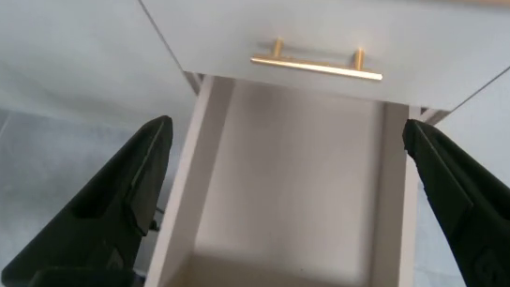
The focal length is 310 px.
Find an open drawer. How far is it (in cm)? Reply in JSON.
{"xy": [292, 182], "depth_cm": 59.5}
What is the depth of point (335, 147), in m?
0.602
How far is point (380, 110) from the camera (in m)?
0.608
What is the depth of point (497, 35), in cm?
23.3
